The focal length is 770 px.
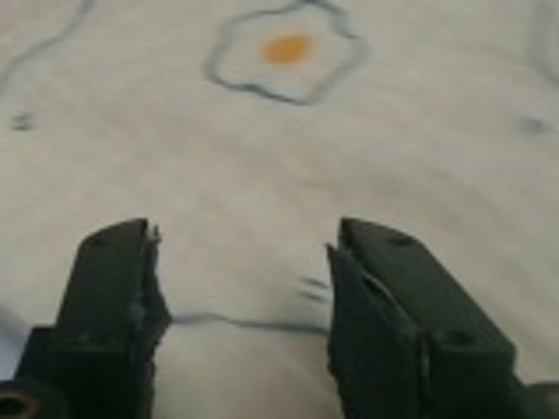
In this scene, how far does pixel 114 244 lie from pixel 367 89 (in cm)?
8.6

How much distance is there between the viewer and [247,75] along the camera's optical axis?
0.17 meters

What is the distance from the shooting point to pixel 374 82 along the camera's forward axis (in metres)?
0.17

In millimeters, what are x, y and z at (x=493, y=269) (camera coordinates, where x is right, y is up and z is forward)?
(37, -11, 141)

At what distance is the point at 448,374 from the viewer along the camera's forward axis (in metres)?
0.07

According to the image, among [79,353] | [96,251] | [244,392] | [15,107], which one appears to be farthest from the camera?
[15,107]

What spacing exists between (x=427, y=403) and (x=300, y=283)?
2.71 inches

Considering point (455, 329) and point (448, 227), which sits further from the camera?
point (448, 227)

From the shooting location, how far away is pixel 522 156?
15.3cm

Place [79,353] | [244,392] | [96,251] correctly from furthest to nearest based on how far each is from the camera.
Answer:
1. [244,392]
2. [96,251]
3. [79,353]

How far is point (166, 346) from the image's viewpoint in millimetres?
137

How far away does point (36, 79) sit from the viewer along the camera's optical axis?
0.18 metres

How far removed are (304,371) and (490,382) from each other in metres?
0.06

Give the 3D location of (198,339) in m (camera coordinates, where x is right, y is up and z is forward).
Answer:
(-0.015, -0.024, 0.138)

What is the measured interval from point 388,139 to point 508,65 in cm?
3.0

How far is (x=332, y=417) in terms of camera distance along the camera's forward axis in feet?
0.41

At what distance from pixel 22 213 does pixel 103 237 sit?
6.8cm

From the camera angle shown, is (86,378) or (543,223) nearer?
(86,378)

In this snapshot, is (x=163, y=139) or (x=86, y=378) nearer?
(x=86, y=378)

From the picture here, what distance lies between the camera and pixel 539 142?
15.4cm

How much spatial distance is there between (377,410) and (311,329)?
5.3 cm

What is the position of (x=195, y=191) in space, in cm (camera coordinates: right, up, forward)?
(-1.8, 0.4, 15.6)

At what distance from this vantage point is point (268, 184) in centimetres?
15.5
